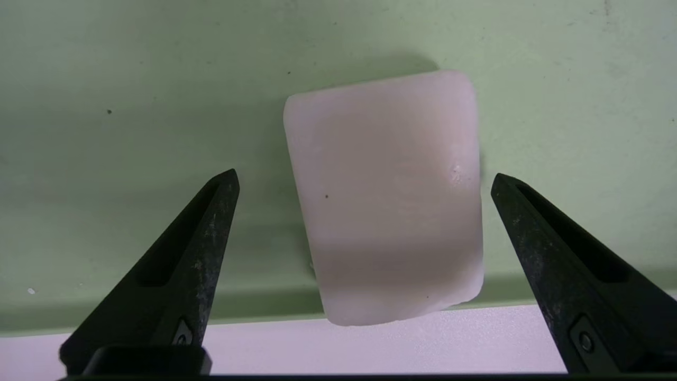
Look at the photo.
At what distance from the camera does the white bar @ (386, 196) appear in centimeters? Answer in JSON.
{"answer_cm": 10.8}

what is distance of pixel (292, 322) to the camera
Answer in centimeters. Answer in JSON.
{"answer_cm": 15.6}

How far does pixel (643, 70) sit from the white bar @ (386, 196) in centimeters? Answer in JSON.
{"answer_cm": 11.1}

